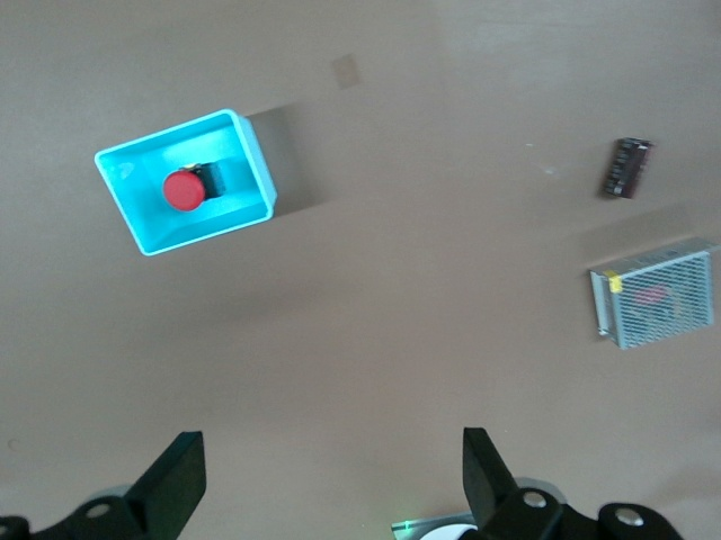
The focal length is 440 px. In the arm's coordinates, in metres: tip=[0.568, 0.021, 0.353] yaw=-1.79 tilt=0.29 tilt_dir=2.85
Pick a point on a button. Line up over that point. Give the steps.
Button: pixel (185, 191)
Spot straight below the gripper: (360, 213)
Error right in the image ≈ -0.165 m
Error up in the image ≈ 0.044 m
Image right, in the arm's axes = (cos(yaw), sin(yaw)) = (cos(-1.79), sin(-1.79)) = (-0.217, -0.976)
Image up, in the arm's axes = (-sin(yaw), cos(yaw)) = (0.976, -0.217)
Move = error right * image right + error up * image up = -0.165 * (-0.217, -0.976) + 0.044 * (0.976, -0.217) = (0.079, 0.151) m
New position = tip + move = (0.568, 0.021) + (0.079, 0.151) = (0.647, 0.172) m
Length of the move = sqrt(0.079^2 + 0.151^2) = 0.170 m
Lined up before moving (within 0.02 m)? 0.170 >= 0.02, so no
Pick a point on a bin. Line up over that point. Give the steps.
Bin: pixel (148, 219)
Spot straight below the gripper: (360, 213)
Error right in the image ≈ -0.223 m
Error up in the image ≈ 0.010 m
Image right, in the arm's axes = (cos(yaw), sin(yaw)) = (cos(-1.79), sin(-1.79)) = (-0.217, -0.976)
Image up, in the arm's axes = (-sin(yaw), cos(yaw)) = (0.976, -0.217)
Move = error right * image right + error up * image up = -0.223 * (-0.217, -0.976) + 0.010 * (0.976, -0.217) = (0.058, 0.215) m
New position = tip + move = (0.568, 0.021) + (0.058, 0.215) = (0.626, 0.236) m
Length of the move = sqrt(0.058^2 + 0.215^2) = 0.223 m
Lined up before moving (within 0.02 m)? 0.223 >= 0.02, so no
